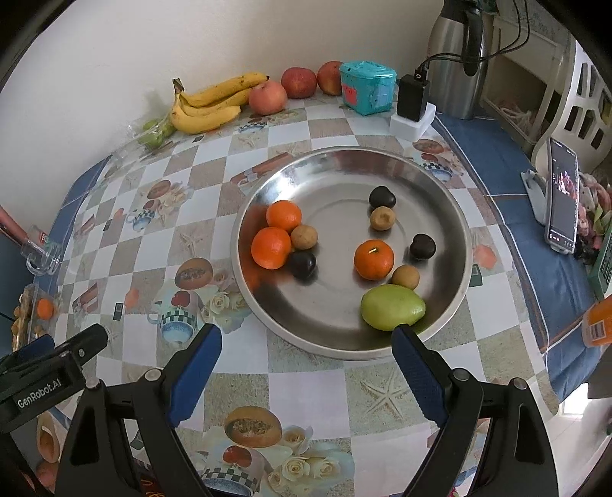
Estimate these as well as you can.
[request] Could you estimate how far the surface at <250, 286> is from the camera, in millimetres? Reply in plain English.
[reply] In this image, the depth of the surface at <250, 286> is roughly 201 millimetres.
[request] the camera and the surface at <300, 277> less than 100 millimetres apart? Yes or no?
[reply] No.
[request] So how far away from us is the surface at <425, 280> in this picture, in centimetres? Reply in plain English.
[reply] The surface at <425, 280> lies at roughly 20.7 centimetres from the camera.
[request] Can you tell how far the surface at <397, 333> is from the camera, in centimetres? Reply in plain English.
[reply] The distance between the lens and the surface at <397, 333> is 10.2 centimetres.
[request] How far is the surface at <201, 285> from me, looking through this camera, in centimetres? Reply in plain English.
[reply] The range from the camera to the surface at <201, 285> is 24.3 centimetres.
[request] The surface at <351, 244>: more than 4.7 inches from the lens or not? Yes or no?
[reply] Yes.
